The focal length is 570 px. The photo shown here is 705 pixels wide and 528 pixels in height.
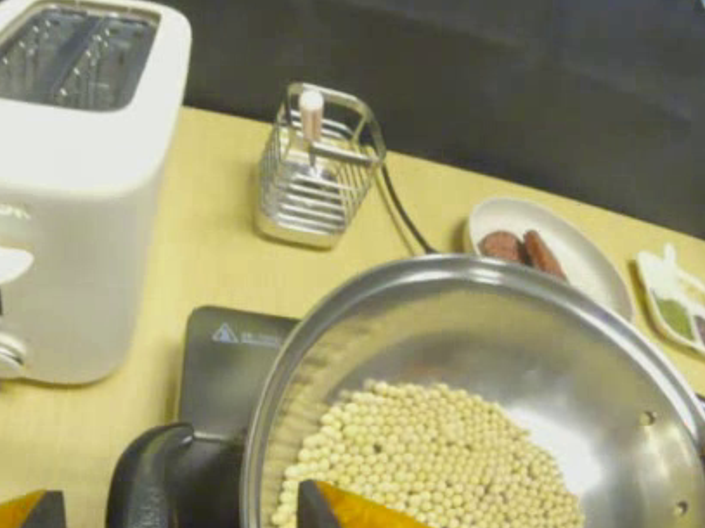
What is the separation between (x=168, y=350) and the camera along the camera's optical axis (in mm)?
333

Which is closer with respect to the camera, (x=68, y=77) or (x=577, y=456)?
(x=68, y=77)

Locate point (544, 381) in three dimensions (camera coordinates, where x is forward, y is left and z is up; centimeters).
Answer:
(32.6, -12.4, -8.2)

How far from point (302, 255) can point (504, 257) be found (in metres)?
0.21

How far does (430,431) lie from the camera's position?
0.28m

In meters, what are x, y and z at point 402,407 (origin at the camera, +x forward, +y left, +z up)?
(0.285, -0.030, -0.085)

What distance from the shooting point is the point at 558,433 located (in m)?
0.32

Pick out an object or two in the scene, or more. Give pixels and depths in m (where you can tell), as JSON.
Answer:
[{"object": "white toaster", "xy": [28, 186], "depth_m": 0.173}, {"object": "black induction cooktop", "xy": [227, 374], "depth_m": 0.281}, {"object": "wire basket", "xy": [317, 168]}, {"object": "steel pot", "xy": [555, 357], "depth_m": 0.324}]

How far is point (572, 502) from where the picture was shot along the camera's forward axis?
0.29 m

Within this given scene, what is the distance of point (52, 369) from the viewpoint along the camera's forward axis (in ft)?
0.85

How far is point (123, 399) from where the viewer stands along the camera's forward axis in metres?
0.29

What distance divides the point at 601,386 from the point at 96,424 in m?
0.30

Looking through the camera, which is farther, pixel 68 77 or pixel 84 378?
pixel 84 378

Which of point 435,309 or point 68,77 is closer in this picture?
point 68,77

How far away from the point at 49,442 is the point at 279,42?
47.0cm

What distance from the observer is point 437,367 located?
0.31m

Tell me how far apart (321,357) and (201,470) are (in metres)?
0.08

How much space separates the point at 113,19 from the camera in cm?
28.8
